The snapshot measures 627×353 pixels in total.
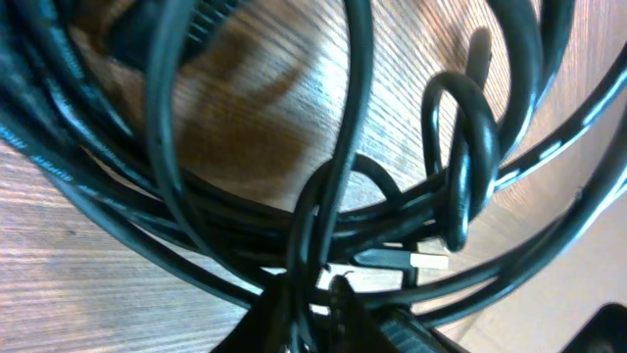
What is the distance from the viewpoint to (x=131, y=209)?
8.8 centimetres

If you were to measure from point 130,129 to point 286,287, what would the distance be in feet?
0.191

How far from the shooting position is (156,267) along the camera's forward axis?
0.385 ft

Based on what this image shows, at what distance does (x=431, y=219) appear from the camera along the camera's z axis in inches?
4.36

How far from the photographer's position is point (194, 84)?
9.2cm

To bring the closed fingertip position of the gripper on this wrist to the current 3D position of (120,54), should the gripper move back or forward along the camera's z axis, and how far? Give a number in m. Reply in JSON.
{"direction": "back", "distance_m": 0.020}

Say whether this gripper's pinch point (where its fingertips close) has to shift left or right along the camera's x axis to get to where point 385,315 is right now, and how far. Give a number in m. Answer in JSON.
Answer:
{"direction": "right", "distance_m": 0.025}

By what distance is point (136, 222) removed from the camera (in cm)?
9.2

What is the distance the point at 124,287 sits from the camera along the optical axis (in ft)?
0.374

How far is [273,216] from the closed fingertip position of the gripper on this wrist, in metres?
0.028

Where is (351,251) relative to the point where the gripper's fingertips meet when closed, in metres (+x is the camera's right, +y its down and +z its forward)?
(0.014, -0.008, 0.016)

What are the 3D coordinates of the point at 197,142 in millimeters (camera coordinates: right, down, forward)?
(-38, -11, 102)

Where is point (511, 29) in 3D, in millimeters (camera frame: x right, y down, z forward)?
(50, -38, 80)

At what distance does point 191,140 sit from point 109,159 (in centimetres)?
2.5

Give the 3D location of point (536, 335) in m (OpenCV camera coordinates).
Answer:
(0.474, 0.338, 0.671)

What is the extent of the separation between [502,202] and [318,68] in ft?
1.090

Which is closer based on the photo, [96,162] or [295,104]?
[96,162]

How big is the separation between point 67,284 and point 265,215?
6.6 cm

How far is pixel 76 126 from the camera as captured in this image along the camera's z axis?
7.5 cm

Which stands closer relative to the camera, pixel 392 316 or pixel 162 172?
pixel 162 172

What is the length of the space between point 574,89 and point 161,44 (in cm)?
37.7

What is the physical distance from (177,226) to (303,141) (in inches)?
2.27

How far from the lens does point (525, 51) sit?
8.1 centimetres

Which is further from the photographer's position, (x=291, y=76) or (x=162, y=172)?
(x=291, y=76)

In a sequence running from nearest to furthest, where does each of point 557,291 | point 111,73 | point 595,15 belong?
point 111,73 < point 595,15 < point 557,291

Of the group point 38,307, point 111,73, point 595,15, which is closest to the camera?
point 111,73

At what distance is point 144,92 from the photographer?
79 mm
